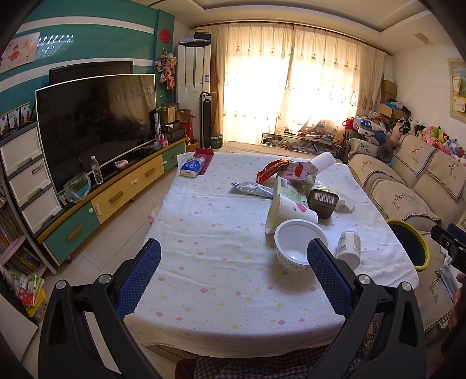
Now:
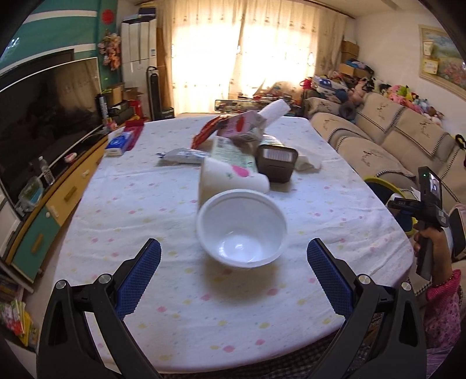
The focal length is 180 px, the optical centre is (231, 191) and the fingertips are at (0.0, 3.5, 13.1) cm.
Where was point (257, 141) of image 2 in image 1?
[310, 185]
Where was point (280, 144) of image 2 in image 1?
[326, 189]
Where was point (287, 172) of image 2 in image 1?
[329, 211]
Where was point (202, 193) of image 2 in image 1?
[275, 219]
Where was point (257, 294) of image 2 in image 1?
[303, 289]
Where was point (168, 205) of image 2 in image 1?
[243, 224]
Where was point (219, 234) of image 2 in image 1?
[282, 248]
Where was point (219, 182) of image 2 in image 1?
[288, 213]
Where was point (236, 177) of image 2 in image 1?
[298, 211]
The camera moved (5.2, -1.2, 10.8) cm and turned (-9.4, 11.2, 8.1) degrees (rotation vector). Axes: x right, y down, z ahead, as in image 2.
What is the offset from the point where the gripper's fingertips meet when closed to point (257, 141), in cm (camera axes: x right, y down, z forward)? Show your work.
Match in image 1: (310, 185)
Lens distortion: too large to triangulate
Depth ≈ 32.4 cm
Right of the camera ≈ 4.9 cm
Down from the camera ≈ -9.4 cm
Offset = (right, down, depth) - fingertips = (4.9, -9.4, 32.4) - (0.0, 3.5, 13.1) = (4.9, -12.9, 19.3) cm
Would closing now pinch that exact spot? no
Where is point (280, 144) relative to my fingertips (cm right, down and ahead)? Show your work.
Match in image 1: (326, 189)
Lens distortion: too large to triangulate
Depth ≈ 31.8 cm
Right of the camera ≈ 9.1 cm
Down from the camera ≈ -8.9 cm
Offset = (right, down, depth) - fingertips = (9.1, -8.9, 31.8) - (0.0, 3.5, 13.1) = (9.1, -12.4, 18.7) cm
Would closing now pinch that exact spot? no
